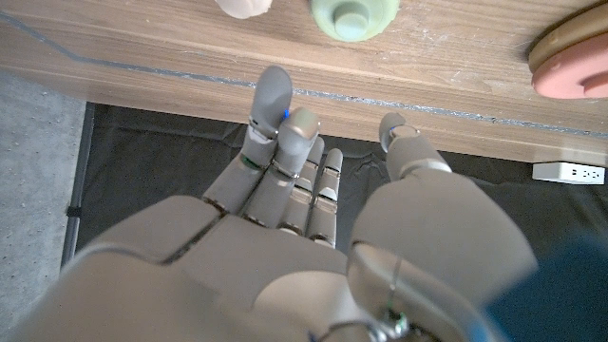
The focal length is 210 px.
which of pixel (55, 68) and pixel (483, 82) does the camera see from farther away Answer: Pixel (55, 68).
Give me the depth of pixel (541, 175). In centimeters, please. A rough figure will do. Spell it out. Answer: Sixty-three centimetres.
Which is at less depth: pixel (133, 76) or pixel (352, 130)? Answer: Pixel (133, 76).
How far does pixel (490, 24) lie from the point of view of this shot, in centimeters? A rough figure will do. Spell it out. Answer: Seventeen centimetres.
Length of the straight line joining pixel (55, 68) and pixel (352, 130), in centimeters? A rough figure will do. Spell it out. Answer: Fifty-six centimetres.
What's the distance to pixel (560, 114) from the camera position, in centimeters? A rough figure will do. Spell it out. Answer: Thirty-one centimetres.
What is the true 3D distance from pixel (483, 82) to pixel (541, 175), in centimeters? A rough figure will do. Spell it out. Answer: Sixty-three centimetres.
